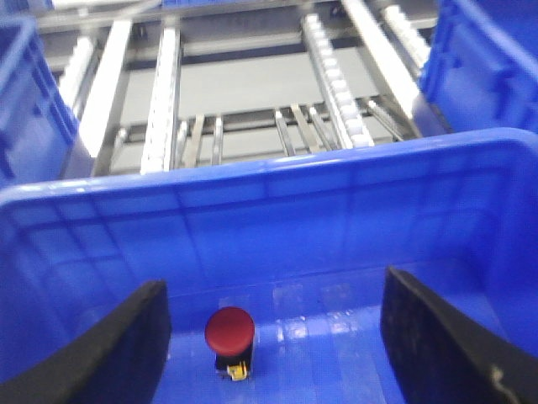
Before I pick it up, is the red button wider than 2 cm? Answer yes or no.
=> Yes
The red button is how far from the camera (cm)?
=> About 32.6 cm
